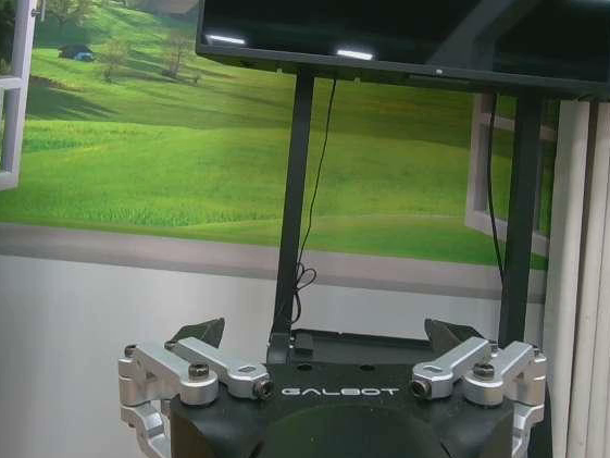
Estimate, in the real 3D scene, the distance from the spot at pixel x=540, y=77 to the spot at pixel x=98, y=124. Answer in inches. 41.1 in
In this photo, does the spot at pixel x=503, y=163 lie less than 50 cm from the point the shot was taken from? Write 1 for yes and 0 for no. 0
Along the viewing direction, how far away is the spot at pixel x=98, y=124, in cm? 110.9 cm
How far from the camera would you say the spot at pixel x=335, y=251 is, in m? 1.082 m
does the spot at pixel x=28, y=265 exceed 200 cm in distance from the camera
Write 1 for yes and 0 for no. 0
